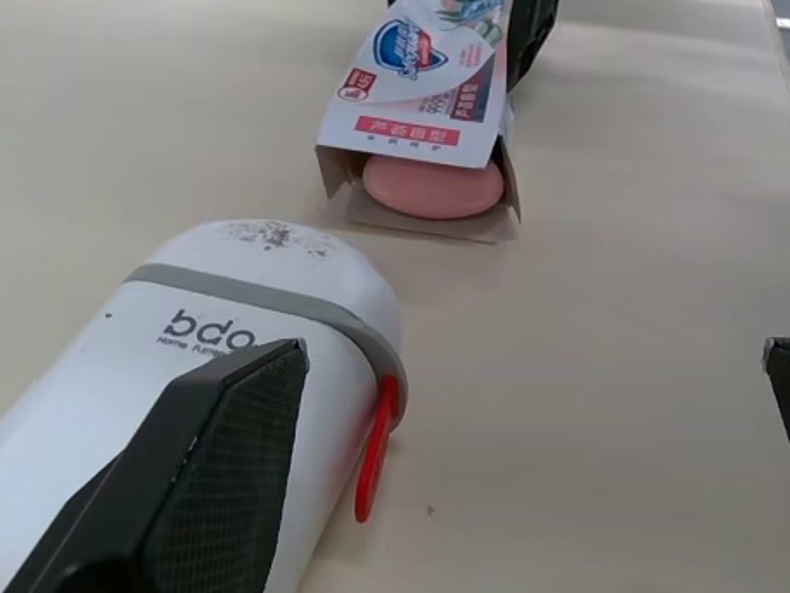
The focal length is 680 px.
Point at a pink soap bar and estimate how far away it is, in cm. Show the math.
Position in the image: (415, 187)
Opposite edges: (364, 184), (501, 193)
Size in pixels = √((501 - 364)² + (193 - 184)²) = 137 px
Real size ≈ 4.7 cm
Depth = focal length × real size / size in pixels = 680 × 4.7 / 137 = 23.3 cm
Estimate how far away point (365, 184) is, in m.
0.23
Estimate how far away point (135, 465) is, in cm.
6.3
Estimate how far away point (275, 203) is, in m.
0.23
